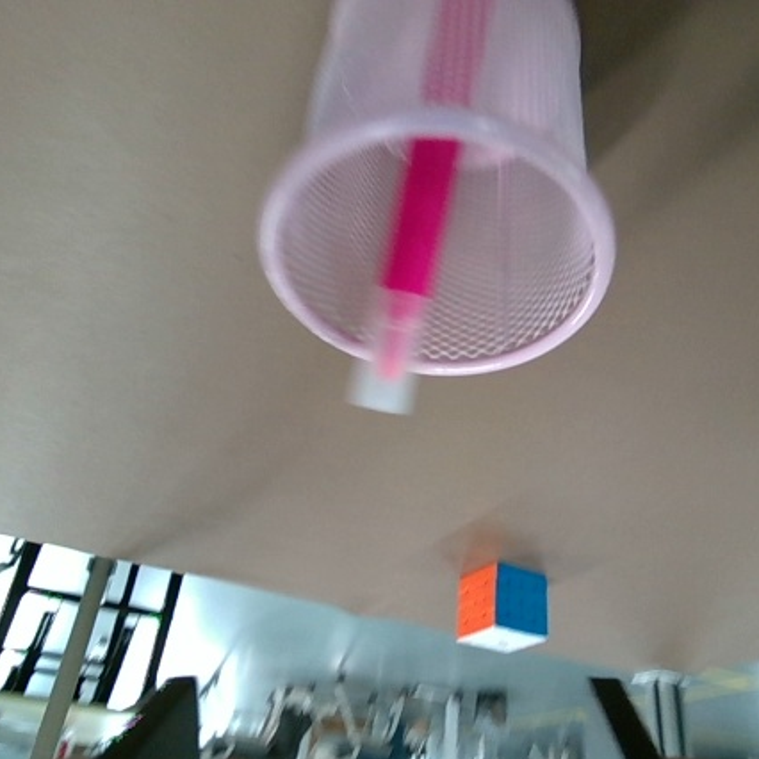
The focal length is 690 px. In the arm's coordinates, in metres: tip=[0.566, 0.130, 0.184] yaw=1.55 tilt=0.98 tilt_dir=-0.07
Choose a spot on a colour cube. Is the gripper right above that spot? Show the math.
Colour cube: pixel (503, 606)
Where the gripper would land: (422, 362)
Offset right in the picture ≈ 0.051 m
Offset up in the picture ≈ -0.407 m
Picture right, in the arm's axes = (cos(yaw), sin(yaw)) = (cos(1.55), sin(1.55)) = (0.021, 1.000)
Picture up, in the arm's axes = (-sin(yaw), cos(yaw)) = (-1.000, 0.021)
Move = offset right * picture right + offset up * picture up = 0.051 * (0.021, 1.000) + (-0.407) * (-1.000, 0.021) = (0.408, 0.042) m
Goal = tip + move = (0.566, 0.130) + (0.408, 0.042) = (0.974, 0.172) m
Distance to move = sqrt(0.408^2 + 0.042^2) = 0.410 m
Lined up (within 0.02 m)? 0.410 >= 0.02, so no
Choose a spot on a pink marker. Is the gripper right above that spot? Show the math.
Pink marker: pixel (423, 196)
Where the gripper would land: (422, 362)
Offset right in the picture ≈ 0.000 m
Offset up in the picture ≈ 0.037 m
Picture right, in the arm's axes = (cos(yaw), sin(yaw)) = (cos(1.55), sin(1.55)) = (0.021, 1.000)
Picture up, in the arm's axes = (-sin(yaw), cos(yaw)) = (-1.000, 0.021)
Move = offset right * picture right + offset up * picture up = 0.000 * (0.021, 1.000) + 0.037 * (-1.000, 0.021) = (-0.037, 0.001) m
Goal = tip + move = (0.566, 0.130) + (-0.037, 0.001) = (0.529, 0.131) m
Distance to move = sqrt((-0.037)^2 + 0.001^2) = 0.037 m
Lined up (within 0.02 m)? 0.037 >= 0.02, so no
